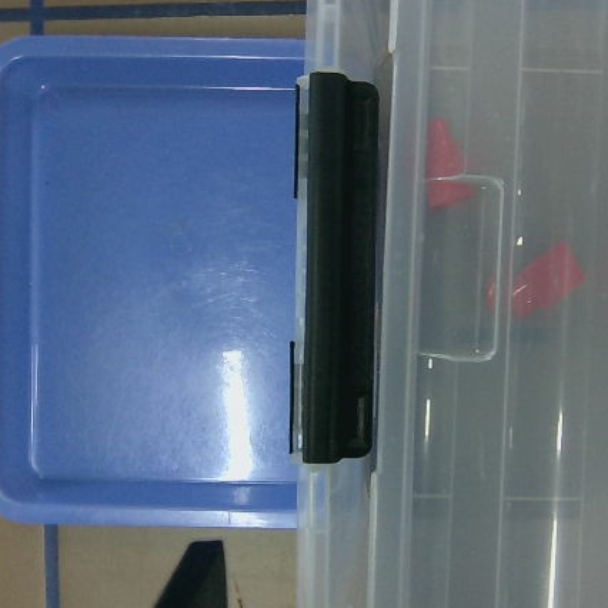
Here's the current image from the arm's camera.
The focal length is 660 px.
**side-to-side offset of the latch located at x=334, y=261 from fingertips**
left: 0.033 meters

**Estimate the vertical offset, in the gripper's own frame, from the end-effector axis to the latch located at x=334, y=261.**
up: 0.063 meters

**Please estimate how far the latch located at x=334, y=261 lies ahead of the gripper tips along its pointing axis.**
0.144 meters

